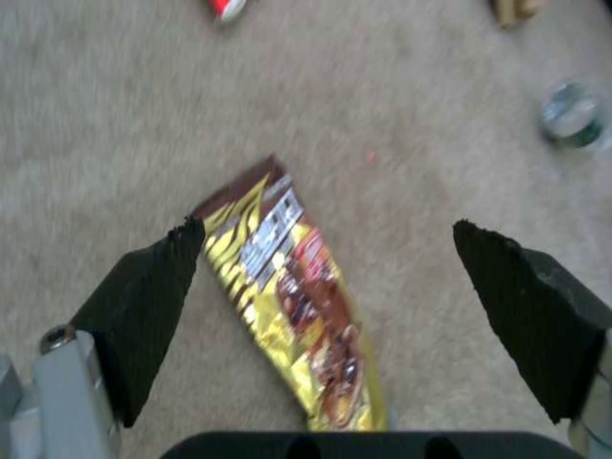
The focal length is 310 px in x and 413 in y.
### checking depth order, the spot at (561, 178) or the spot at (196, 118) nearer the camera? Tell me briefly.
The spot at (196, 118) sits closer.

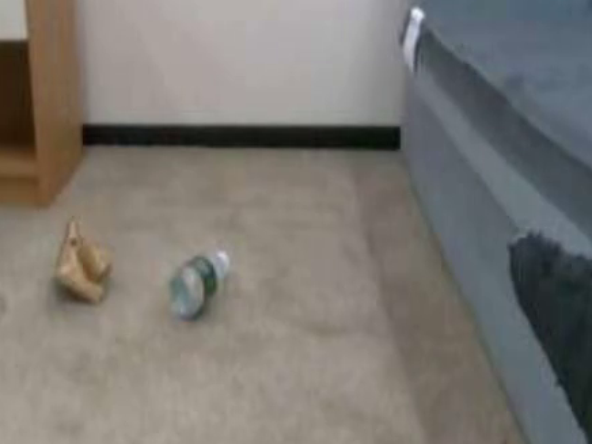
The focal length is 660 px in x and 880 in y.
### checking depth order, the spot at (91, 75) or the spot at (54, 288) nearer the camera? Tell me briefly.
The spot at (54, 288) sits closer.

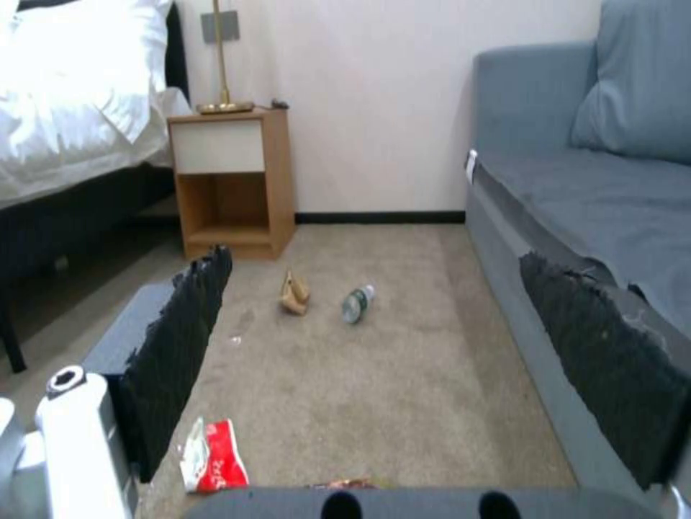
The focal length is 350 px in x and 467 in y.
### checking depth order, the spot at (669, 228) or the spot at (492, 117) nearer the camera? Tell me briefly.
The spot at (669, 228) sits closer.

